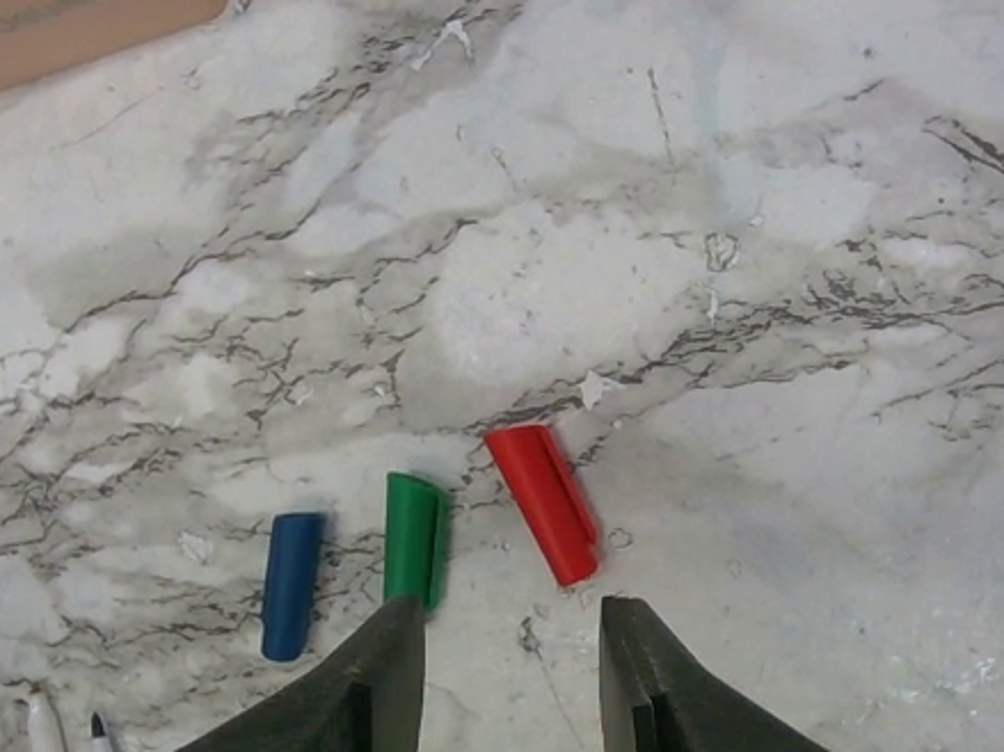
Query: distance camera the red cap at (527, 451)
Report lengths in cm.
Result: About 21.5 centimeters.
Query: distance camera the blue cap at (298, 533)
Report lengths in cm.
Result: About 23.3 centimeters.
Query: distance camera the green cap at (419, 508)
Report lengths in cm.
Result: About 22.5 centimeters.
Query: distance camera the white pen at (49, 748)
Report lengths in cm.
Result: About 26.9 centimeters.
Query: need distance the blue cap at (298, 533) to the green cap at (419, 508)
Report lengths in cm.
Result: About 3.5 centimeters.
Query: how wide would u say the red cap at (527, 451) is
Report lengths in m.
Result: About 0.015 meters.
